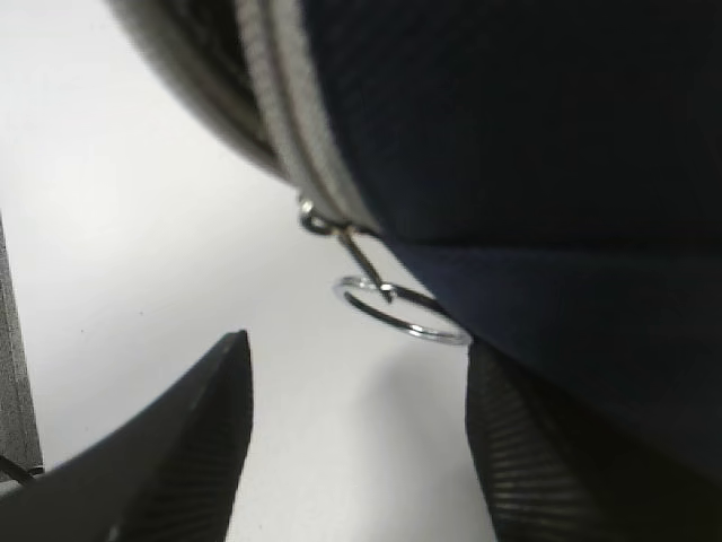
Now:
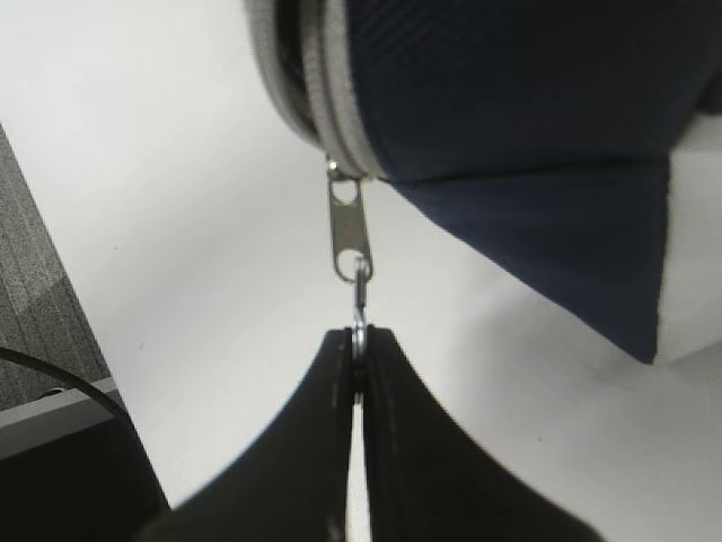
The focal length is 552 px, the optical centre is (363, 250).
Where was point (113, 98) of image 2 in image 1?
[118, 156]
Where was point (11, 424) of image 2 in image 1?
out of view
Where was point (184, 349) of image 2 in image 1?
hidden
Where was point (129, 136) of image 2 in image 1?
[127, 195]
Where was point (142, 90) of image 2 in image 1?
[150, 150]
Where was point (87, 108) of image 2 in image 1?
[90, 165]
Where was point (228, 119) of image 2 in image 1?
[233, 184]
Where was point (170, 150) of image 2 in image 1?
[167, 213]
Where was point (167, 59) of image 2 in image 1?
[181, 120]
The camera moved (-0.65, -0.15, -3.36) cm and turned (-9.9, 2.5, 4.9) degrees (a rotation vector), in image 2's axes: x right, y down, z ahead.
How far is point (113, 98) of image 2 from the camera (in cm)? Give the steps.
Match in image 1: (118, 156)
Lens distortion: small
Corrected for the turn = (118, 156) rotated by (9.9, -2.5, -4.9) degrees = (65, 75)
Disparity in x = 65 − 113 = -48 px
Pixels from centre = 65 − 363 = -298 px
Depth = (focal length × move right − pixels from centre × move ahead) ÷ disparity = (552 × (-0.65) − (-298) × (-3.36)) ÷ (-48) = (-358.8 − 1001.28) ÷ (-48) = -1360.08 ÷ (-48) = 28.3 cm
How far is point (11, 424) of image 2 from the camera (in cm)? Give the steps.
Match in image 1: out of view, so can't triangulate
Depth by eye ≈ 57.6 cm
